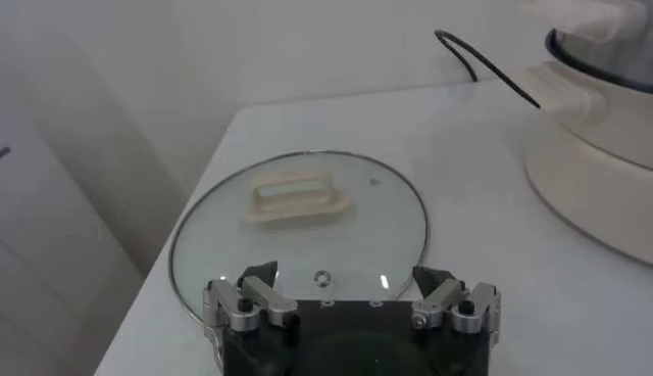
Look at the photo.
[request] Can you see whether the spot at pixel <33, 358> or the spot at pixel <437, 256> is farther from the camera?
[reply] The spot at pixel <33, 358>, I'd say.
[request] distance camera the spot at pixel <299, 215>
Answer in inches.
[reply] Close to 13.7 inches.
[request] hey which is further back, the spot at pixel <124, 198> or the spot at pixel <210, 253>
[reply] the spot at pixel <124, 198>
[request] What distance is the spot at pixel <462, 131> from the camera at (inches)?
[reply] I'd estimate 19.6 inches.
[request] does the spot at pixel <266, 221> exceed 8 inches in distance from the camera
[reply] Yes
